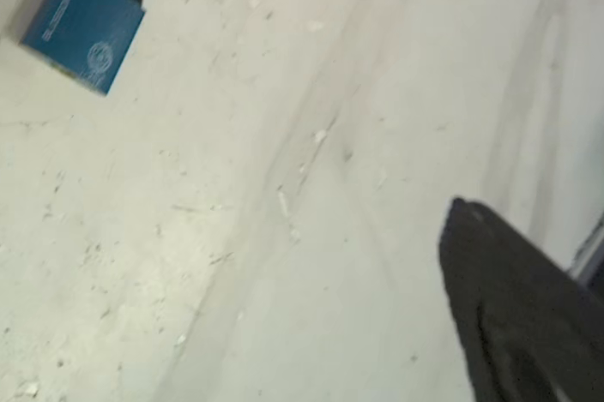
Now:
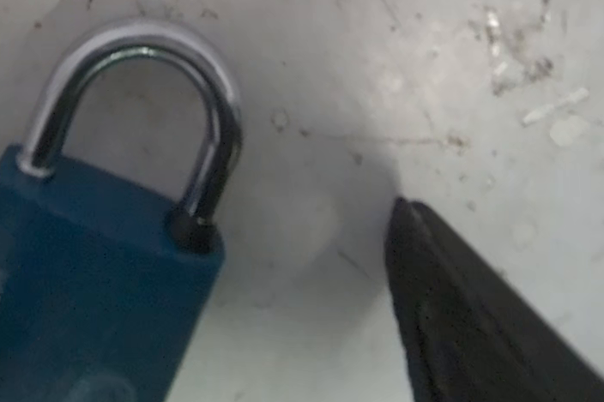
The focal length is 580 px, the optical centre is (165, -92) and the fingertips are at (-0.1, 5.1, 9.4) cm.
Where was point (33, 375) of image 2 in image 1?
[75, 39]
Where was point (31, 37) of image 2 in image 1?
out of view
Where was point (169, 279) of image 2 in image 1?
[131, 6]
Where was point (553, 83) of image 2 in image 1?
out of view
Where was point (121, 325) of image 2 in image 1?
[110, 25]
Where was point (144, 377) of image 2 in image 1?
[116, 47]
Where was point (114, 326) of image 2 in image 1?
[108, 25]
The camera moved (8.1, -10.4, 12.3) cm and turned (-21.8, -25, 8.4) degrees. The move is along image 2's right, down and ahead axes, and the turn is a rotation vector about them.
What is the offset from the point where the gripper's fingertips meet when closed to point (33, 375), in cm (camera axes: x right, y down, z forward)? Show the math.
In image 1: (75, 39)
Lens distortion: small
With the camera's turn undone = (75, 39) rotated by (21.8, 25, -8.4) degrees = (339, -194)
Parallax in y = -194 − 375 = -569 px
Pixels from centre = -194 − (-92) = -102 px
Depth = (focal length × move down − pixels from centre × move ahead) / parallax = (580 × (-10.4) − (-102) × 12.3) / (-569) = (-6032 − (-1254.6)) / (-569) = -4777.4 / (-569) = 8.4 cm
Right of the camera ≈ -1.9 cm
Down from the camera ≈ 6.4 cm
Offset = (right, down, depth) − fingertips = (-1.9, 6.4, 8.4) − (-0.1, 5.1, 9.4) = (-1.8, 1.3, -1.0) cm
Is that point where the fingertips would close? yes
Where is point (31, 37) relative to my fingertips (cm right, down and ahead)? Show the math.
In image 1: out of view, so can't triangulate
Depth by eye ≈ 9.5 cm
Right of the camera = (x − centre x) × depth / focal length = (31 − 165) × 9.5 / 580 = -2.2 cm
Down from the camera = (y − centre y) × depth / focal length = (37 − (-92)) × 9.5 / 580 = 2.1 cm
Offset = (right, down, depth) − fingertips = (-2.2, 2.1, 9.5) − (-0.1, 5.1, 9.4) = (-2.1, -3.0, 0.1) cm
Is that point where the fingertips would close? no
